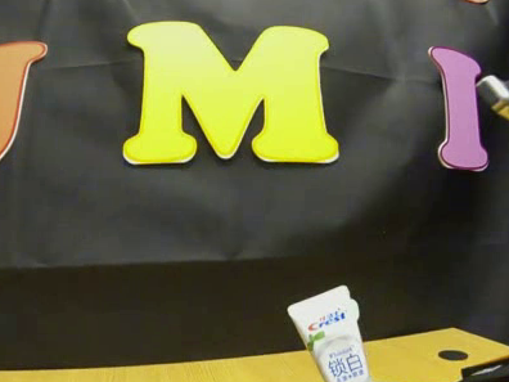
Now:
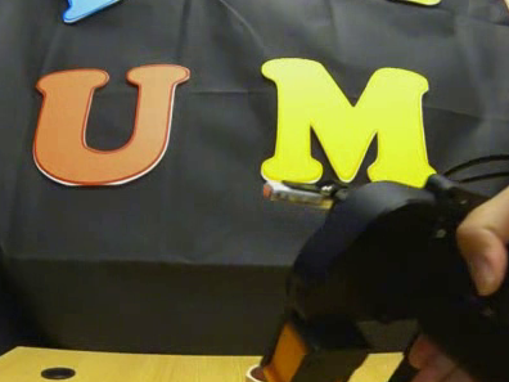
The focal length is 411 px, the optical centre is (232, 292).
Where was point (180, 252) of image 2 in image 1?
[32, 255]
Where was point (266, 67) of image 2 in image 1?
[133, 33]
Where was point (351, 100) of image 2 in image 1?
[233, 64]
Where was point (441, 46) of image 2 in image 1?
[348, 4]
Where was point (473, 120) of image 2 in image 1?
[382, 81]
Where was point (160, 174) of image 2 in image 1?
[8, 166]
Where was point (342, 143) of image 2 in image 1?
[221, 113]
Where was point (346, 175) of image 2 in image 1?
[225, 150]
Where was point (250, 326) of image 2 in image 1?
[120, 334]
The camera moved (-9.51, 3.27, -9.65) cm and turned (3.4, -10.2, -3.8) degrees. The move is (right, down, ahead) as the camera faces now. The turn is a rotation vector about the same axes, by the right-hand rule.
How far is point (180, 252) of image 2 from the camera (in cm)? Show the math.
Same point in image 1: (32, 255)
Lens distortion: too large to triangulate
Estimated depth: about 67.9 cm
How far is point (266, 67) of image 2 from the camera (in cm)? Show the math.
Same point in image 1: (133, 33)
Lens distortion: too large to triangulate
Estimated depth: about 67.4 cm
